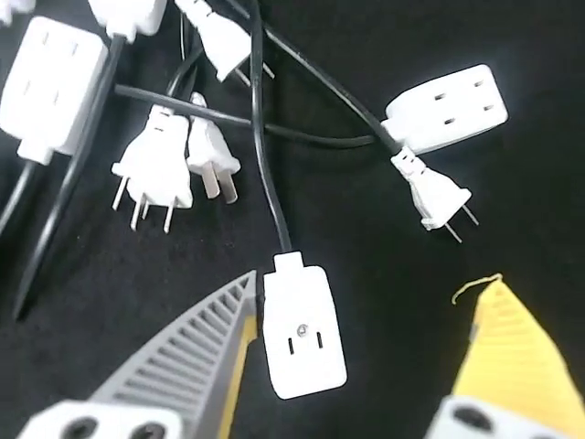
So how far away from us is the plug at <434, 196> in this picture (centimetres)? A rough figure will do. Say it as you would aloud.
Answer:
nineteen centimetres
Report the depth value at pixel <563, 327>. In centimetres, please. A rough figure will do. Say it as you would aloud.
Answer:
twenty-one centimetres
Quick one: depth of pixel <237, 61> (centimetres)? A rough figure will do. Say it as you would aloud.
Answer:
nineteen centimetres
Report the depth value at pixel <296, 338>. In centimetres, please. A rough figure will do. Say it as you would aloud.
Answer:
fourteen centimetres
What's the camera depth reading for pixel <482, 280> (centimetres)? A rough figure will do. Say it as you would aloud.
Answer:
twenty centimetres
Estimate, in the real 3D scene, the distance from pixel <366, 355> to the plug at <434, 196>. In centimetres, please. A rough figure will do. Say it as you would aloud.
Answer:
eight centimetres
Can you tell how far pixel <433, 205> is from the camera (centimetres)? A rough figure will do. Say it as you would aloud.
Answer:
nineteen centimetres
